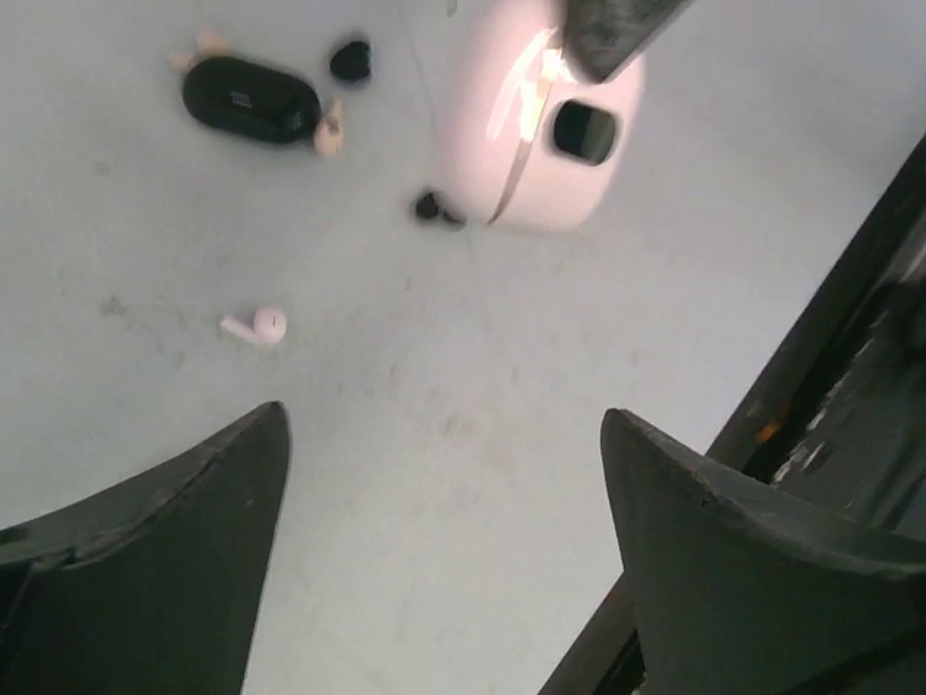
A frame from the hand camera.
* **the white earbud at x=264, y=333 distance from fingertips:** 163 millimetres.
